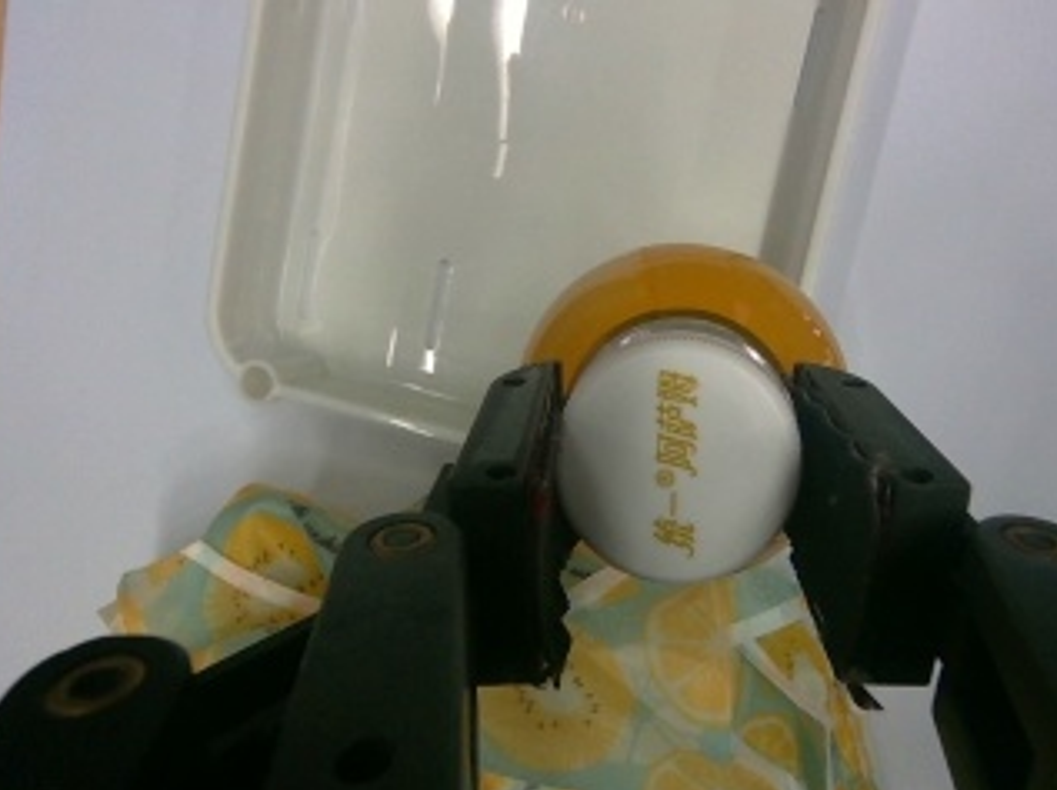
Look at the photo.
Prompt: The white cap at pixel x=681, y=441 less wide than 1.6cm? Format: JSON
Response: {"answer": false}

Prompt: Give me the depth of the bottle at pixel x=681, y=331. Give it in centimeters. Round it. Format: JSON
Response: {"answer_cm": 9}

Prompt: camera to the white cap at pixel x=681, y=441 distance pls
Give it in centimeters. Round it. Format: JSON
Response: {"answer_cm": 9}

